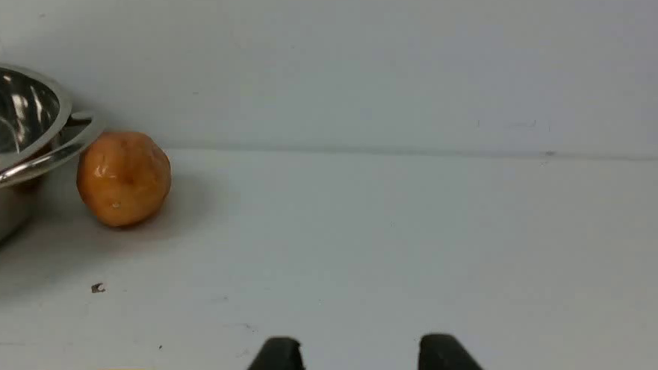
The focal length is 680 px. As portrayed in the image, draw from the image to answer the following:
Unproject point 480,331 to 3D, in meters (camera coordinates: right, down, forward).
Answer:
(0.088, 0.085, 0.391)

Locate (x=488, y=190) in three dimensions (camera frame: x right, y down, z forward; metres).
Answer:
(0.128, 0.005, 0.543)

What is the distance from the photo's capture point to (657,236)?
48.7 centimetres

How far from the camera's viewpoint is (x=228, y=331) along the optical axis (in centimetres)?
38.7

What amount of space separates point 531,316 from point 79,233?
0.309 metres

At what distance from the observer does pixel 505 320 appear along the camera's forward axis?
15.73 inches

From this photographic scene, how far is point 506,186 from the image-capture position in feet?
1.802

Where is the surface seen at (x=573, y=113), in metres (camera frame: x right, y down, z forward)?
(0.209, -0.061, 0.579)

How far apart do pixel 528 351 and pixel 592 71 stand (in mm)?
281

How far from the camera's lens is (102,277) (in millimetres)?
432

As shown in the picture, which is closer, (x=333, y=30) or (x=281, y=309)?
(x=281, y=309)

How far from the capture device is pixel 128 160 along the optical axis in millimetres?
463

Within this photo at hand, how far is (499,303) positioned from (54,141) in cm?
30.5

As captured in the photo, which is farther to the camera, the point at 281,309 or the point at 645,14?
the point at 645,14

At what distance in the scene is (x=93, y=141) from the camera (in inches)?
18.32

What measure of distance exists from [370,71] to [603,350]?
11.56 inches

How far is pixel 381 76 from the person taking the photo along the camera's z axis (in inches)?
22.44

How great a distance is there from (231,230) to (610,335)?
0.844ft

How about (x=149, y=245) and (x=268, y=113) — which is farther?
(x=268, y=113)

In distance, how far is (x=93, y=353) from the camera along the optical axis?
370mm

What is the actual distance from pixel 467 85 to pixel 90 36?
31.4cm
